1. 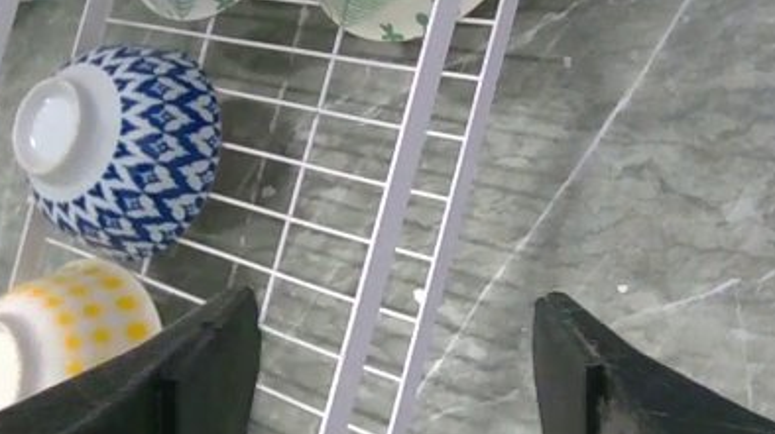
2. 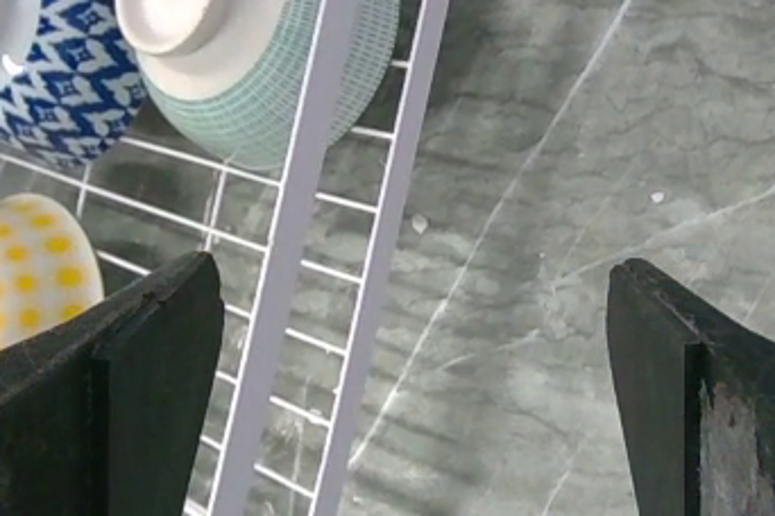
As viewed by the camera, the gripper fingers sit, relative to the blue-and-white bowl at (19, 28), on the right.
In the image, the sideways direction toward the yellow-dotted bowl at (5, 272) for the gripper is left.
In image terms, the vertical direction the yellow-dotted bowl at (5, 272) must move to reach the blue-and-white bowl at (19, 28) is up.
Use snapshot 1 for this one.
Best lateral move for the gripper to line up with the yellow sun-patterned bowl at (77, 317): left.
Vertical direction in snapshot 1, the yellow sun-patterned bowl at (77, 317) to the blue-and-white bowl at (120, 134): up.
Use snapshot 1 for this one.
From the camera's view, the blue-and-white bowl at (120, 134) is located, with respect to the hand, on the left.
